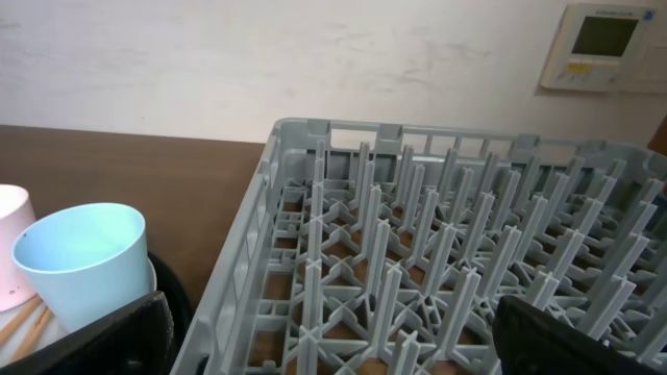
[request] If the wrist turned the camera away from the blue cup located at 79,255, would it be turning left or right?
[reply] right
[request] To slide the wooden chopstick located at 28,343 away from the centre of the photo, which side of it should you push on, right or left?
[reply] right
[request] For someone looking through this camera's viewfinder, is the wooden chopstick located at 28,343 on their right or left?
[reply] left
